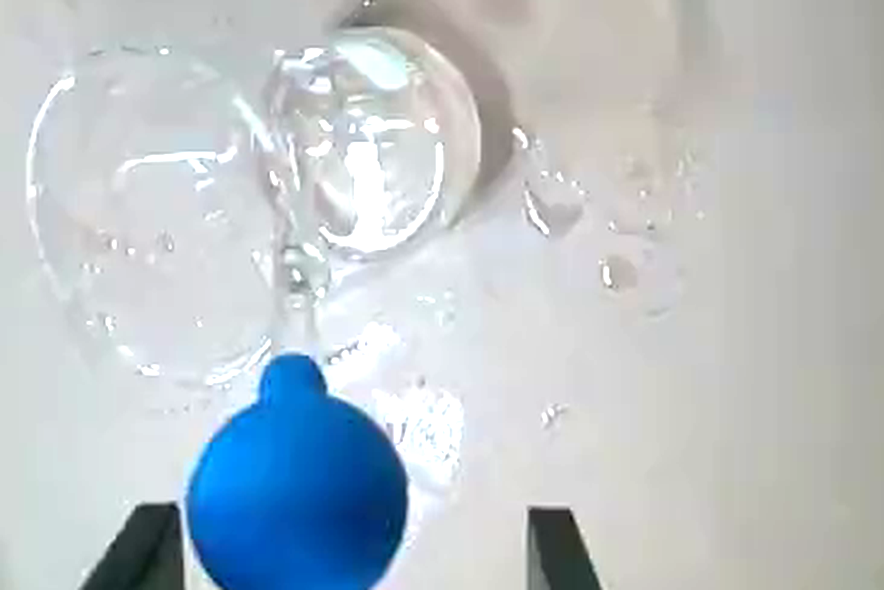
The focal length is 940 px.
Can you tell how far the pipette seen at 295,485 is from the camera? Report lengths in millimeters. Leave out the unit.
134
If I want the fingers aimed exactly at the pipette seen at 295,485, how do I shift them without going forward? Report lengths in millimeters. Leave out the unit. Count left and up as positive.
[8, 18]
